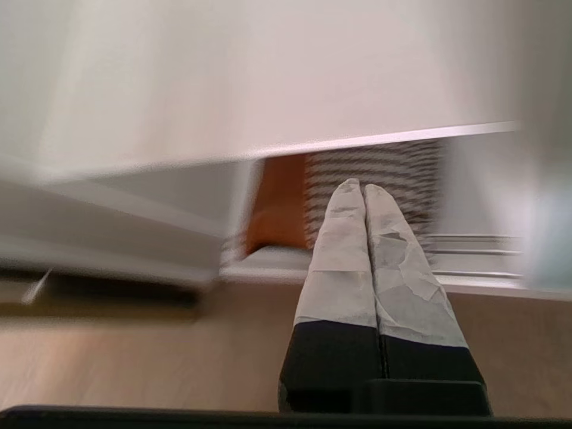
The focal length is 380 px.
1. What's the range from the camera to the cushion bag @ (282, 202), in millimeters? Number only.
761
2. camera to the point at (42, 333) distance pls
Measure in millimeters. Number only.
1413
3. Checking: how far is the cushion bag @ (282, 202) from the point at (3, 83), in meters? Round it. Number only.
0.46
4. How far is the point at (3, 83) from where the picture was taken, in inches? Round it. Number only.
23
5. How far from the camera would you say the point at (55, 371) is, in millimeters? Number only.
1326
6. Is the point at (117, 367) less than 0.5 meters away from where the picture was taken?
No
